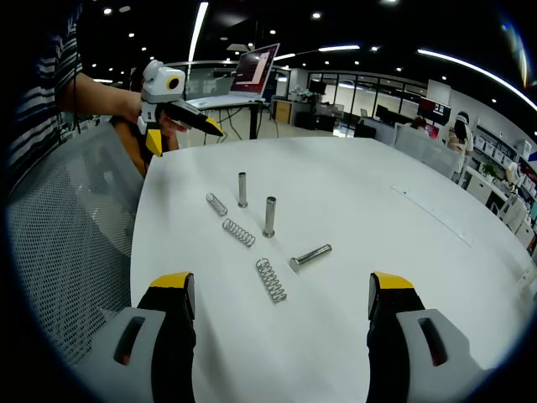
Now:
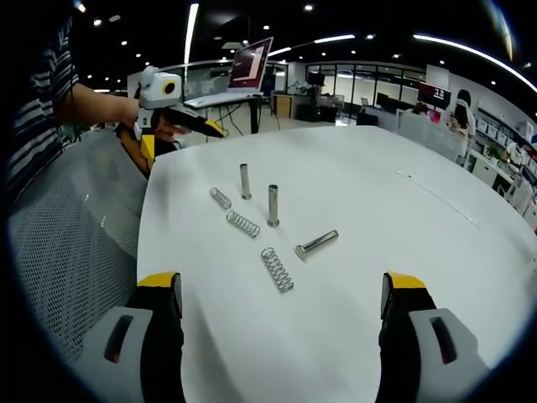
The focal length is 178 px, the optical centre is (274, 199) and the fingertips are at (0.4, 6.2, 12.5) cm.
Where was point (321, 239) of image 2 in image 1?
[315, 252]
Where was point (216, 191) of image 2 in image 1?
[213, 197]
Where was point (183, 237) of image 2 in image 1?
[178, 241]
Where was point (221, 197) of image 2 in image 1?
[217, 204]
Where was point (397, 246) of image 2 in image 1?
[387, 262]
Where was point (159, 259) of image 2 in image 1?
[153, 262]
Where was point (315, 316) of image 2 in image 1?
[306, 327]
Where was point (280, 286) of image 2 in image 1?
[274, 297]
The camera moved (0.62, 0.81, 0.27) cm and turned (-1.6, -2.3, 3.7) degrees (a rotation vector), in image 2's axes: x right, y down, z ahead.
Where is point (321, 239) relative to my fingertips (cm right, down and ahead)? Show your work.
In image 1: (315, 252)
Lens distortion: small
Without the rotation = (315, 252) rotated by (1.6, 2.3, -3.7) degrees = (325, 244)
Disparity in y = 244 − 239 = 5 px, too small to triangulate
Depth by eye ≈ 20.9 cm
Right of the camera ≈ 5.7 cm
Down from the camera ≈ 4.8 cm
From the fingertips = (right, down, depth) − fingertips = (5.7, 4.8, 20.9) − (0.4, 6.2, 12.5) = (5.3, -1.4, 8.4) cm
Would closing now pinch that exact spot? no
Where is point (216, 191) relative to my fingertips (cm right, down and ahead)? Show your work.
In image 1: (213, 197)
Lens distortion: small
Without the rotation = (213, 197) rotated by (1.6, 2.3, -3.7) degrees = (221, 196)
Disparity in x = 221 − 216 = 5 px, too small to triangulate
Depth by eye ≈ 29.4 cm
Right of the camera ≈ -9.9 cm
Down from the camera ≈ -1.4 cm
From the fingertips = (right, down, depth) − fingertips = (-9.9, -1.4, 29.4) − (0.4, 6.2, 12.5) = (-10.3, -7.6, 16.9) cm
Would closing now pinch that exact spot? no
